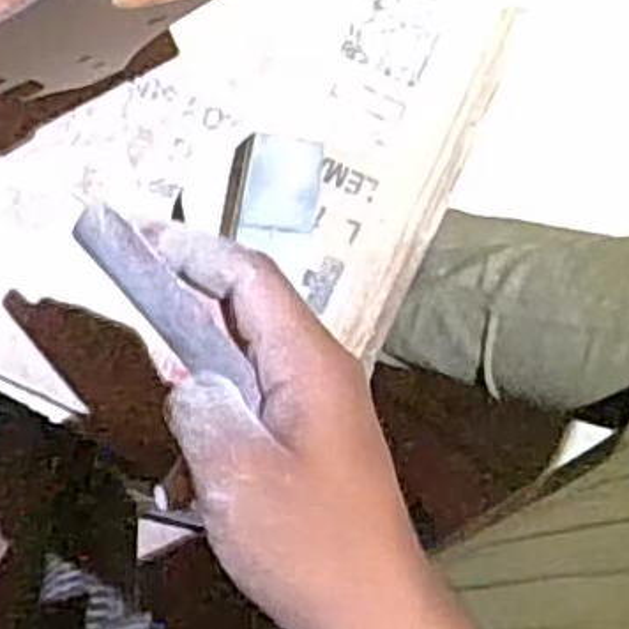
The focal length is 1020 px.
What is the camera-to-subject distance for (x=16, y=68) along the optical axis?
43.2 cm

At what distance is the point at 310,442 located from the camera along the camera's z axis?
32.4 cm

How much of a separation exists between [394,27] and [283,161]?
4.26 inches

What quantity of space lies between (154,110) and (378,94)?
0.125 m

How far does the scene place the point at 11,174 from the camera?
54.9 cm

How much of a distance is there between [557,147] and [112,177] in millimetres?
629

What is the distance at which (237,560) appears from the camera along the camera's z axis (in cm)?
31.9

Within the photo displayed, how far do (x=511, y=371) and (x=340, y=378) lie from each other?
28.6 centimetres

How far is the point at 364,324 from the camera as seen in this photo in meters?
0.565

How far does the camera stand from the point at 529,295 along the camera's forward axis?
581 millimetres

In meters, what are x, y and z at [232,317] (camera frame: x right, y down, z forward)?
(-0.027, 0.000, 0.343)

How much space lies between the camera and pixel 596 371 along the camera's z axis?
1.862 feet

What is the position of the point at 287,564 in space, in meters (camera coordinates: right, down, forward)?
(-0.008, 0.073, 0.320)

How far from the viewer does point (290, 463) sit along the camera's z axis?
0.321 m

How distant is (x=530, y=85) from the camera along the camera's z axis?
40.89 inches

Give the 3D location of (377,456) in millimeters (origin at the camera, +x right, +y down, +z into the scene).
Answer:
(20, 44, 341)
